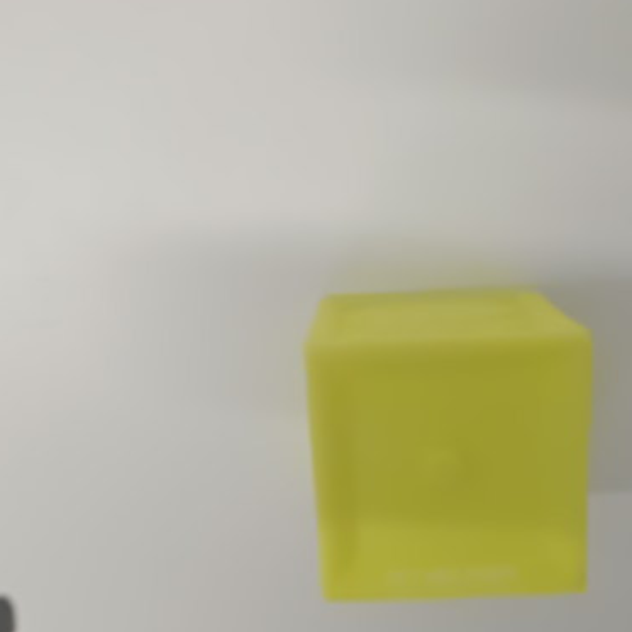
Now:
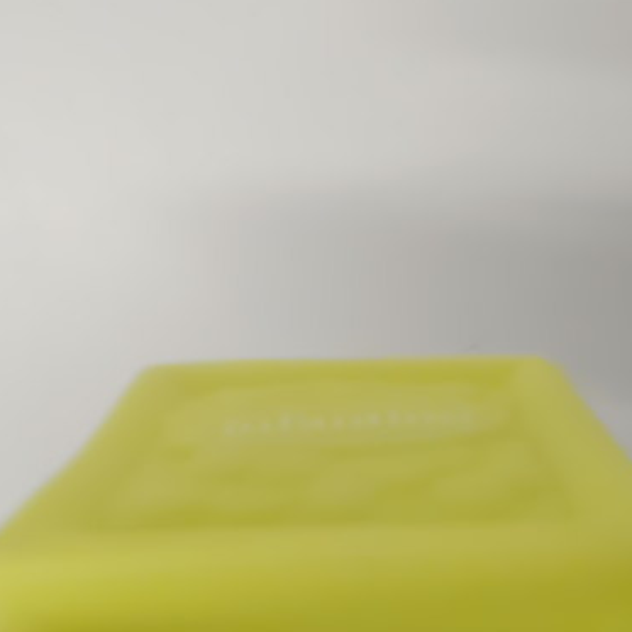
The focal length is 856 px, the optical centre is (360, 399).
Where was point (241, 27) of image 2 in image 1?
[288, 38]
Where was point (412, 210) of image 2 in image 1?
[489, 248]
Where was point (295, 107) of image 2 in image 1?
[351, 130]
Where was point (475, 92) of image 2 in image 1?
[564, 108]
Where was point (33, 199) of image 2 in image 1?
[42, 243]
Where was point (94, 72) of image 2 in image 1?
[113, 93]
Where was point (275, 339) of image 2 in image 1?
hidden
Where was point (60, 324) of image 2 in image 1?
[75, 387]
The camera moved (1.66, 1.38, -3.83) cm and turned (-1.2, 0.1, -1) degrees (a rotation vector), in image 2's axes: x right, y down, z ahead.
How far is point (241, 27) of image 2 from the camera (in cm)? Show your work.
Match in image 1: (288, 38)
Lens distortion: small
Corrected for the turn = (288, 38) rotated by (1.2, -0.1, 1) degrees = (292, 15)
Shift in x = 292 - 241 = 51 px
Pixels from centre = 292 - 360 = -68 px
Depth = (focal length × move right - pixels from centre × move ahead) / shift = (856 × 1.66 - (-68) × (-3.83)) / 51 = (1420.96 - 260.44) / 51 = 1160.52 / 51 = 22.8 cm
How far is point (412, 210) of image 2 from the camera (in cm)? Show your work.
Match in image 1: (489, 248)
Lens distortion: small
Corrected for the turn = (489, 248) rotated by (1.2, -0.1, 1) degrees = (491, 232)
Shift in x = 491 - 412 = 79 px
Pixels from centre = 491 - 360 = 131 px
Depth = (focal length × move right - pixels from centre × move ahead) / shift = (856 × 1.66 - 131 × (-3.83)) / 79 = (1420.96 - (-501.73)) / 79 = 1922.69 / 79 = 24.3 cm
